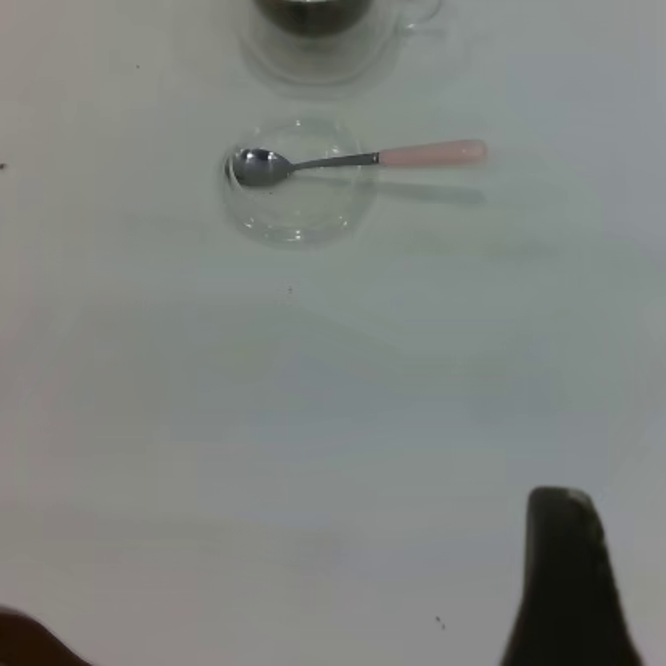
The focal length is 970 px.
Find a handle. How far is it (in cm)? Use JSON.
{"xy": [469, 151], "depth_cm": 51.2}
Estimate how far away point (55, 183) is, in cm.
55.7
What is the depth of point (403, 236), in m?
0.541
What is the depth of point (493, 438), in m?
0.483
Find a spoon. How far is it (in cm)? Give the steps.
Position in the image: (259, 167)
Opposite edges: (232, 169), (484, 144)
Size in the image = √((484 - 232)² + (169 - 144)²) = 253 px
Actual size ≈ 14.6 cm
Depth = focal length · actual size / size in the image = 970 · 14.6 / 253 = 56.0 cm
